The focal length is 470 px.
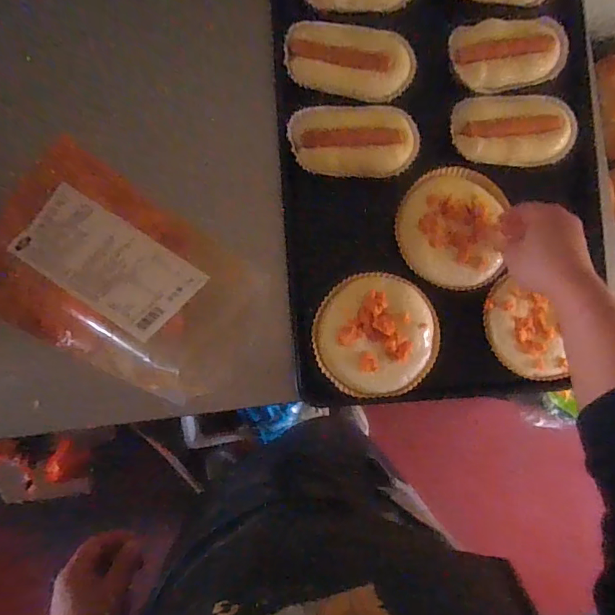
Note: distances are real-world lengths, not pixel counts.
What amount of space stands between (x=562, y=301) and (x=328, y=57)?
0.407 metres

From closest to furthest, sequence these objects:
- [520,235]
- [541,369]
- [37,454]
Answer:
[520,235] < [541,369] < [37,454]

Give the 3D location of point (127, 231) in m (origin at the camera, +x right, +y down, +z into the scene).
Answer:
(-0.190, -0.078, 0.546)

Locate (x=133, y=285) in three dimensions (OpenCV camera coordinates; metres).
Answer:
(-0.176, -0.019, 0.515)

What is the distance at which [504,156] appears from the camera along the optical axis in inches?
23.92

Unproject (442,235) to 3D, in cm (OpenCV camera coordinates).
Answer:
(17.1, -8.7, 58.8)

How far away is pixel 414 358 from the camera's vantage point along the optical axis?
0.562 meters

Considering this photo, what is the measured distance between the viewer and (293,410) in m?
1.299

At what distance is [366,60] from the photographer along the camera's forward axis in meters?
0.618

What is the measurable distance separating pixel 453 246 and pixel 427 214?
50 millimetres

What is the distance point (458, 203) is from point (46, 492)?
979 millimetres

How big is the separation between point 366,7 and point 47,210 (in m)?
0.459

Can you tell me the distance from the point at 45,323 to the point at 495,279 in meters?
0.521

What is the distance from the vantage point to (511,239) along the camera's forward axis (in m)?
0.497

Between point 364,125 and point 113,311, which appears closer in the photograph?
point 113,311

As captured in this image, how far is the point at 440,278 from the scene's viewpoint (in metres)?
0.585

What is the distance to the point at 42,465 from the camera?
98.6 centimetres

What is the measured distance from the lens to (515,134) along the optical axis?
1.985 feet

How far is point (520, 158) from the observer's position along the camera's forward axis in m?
0.609

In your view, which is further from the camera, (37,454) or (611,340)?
(37,454)

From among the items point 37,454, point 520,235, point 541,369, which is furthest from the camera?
point 37,454

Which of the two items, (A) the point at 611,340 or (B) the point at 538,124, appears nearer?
(A) the point at 611,340

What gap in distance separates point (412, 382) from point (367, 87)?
376 mm
